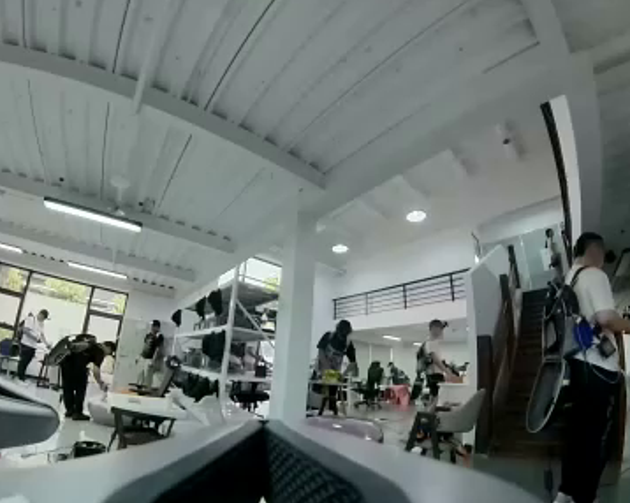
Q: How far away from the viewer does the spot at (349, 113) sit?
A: 1.88m or so.
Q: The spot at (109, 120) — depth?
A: 1.73m from the camera.
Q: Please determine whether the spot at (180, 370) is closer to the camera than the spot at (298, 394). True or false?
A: false
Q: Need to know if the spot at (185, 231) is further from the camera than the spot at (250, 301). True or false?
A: true
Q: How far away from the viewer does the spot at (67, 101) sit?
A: 1.45m, roughly.
